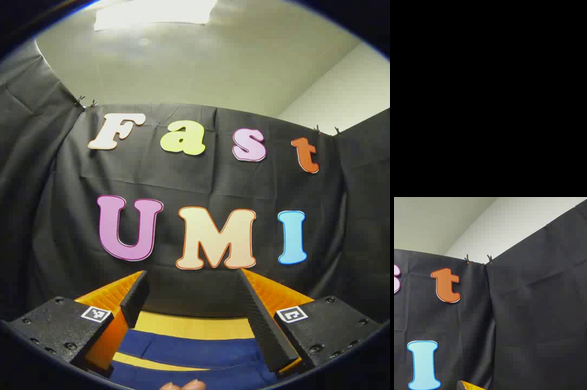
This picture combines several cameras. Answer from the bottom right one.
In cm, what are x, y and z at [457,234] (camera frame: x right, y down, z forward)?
(-48.3, -121.2, 265.4)

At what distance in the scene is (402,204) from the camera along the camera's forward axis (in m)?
1.767

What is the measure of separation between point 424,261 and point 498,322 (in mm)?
675

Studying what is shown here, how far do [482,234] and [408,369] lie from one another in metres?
1.852

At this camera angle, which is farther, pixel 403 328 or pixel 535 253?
pixel 535 253

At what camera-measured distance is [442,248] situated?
114.49 inches

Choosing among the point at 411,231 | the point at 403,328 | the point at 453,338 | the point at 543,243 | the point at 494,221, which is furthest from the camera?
the point at 411,231

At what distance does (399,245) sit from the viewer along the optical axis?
2.475 m

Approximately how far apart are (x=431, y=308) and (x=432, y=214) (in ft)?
6.729

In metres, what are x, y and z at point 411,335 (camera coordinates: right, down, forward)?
(-0.389, 0.237, 0.689)

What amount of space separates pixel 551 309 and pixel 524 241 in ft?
1.797

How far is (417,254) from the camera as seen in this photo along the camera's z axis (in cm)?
101.1

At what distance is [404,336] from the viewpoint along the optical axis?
2.181ft

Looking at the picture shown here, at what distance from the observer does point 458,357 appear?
0.764m

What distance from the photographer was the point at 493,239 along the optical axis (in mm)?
1725

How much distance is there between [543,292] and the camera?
0.865 metres

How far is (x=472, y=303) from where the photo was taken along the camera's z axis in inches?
40.19

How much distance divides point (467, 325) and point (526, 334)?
35.4 cm

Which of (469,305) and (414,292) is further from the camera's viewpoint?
(469,305)

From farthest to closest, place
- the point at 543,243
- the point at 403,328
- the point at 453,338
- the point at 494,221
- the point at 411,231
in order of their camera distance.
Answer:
1. the point at 411,231
2. the point at 494,221
3. the point at 543,243
4. the point at 453,338
5. the point at 403,328

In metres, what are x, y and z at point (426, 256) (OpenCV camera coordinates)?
(-0.434, -0.311, 1.039)

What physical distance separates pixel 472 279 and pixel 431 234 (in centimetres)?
192.6

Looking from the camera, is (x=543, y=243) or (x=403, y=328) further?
(x=543, y=243)
